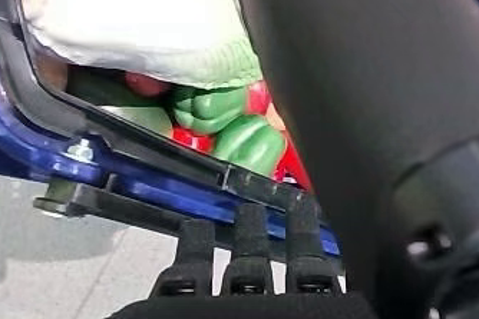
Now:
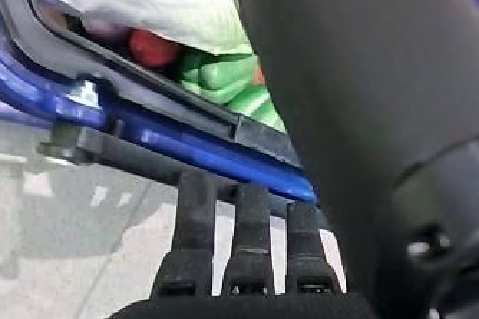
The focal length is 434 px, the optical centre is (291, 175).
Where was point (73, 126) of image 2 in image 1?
[69, 181]
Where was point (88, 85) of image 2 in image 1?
[83, 142]
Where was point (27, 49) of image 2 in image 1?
[27, 110]
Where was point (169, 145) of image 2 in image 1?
[160, 194]
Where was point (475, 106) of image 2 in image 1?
on the gripper
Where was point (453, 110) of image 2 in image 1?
on the gripper
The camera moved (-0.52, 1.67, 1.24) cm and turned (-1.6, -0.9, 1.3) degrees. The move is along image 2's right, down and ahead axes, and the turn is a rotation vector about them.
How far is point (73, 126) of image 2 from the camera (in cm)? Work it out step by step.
In image 1: (69, 181)
Lens distortion: small
Without the rotation = (69, 181) rotated by (1.6, 0.9, -1.3) degrees = (78, 174)
Parallax in y = 174 − 126 = 48 px
Pixels from centre = 174 − 175 = -1 px
Depth = (focal length × move down − pixels from centre × move ahead) / parallax = (434 × 1.67 − (-1) × 1.24) / 48 = (724.78 − (-1.24)) / 48 = 726.02 / 48 = 15.1 cm
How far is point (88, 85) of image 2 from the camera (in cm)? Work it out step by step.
In image 1: (83, 142)
Lens distortion: small
Without the rotation = (83, 142) rotated by (1.6, 0.9, -1.3) degrees = (90, 135)
Parallax in y = 135 − 85 = 50 px
Pixels from centre = 135 − 175 = -40 px
Depth = (focal length × move down − pixels from centre × move ahead) / parallax = (434 × 1.67 − (-40) × 1.24) / 50 = (724.78 − (-49.6)) / 50 = 774.38 / 50 = 15.5 cm
